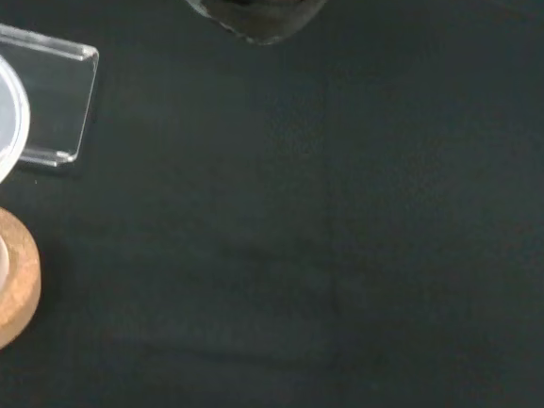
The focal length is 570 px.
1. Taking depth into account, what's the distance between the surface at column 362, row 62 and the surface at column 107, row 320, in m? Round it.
0.32 meters
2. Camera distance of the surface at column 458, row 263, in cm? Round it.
43 centimeters
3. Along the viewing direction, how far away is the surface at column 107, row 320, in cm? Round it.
33 centimeters
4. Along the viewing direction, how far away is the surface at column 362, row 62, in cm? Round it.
51 centimeters
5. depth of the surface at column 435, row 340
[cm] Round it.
40 centimeters
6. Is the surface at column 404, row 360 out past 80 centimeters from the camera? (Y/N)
N
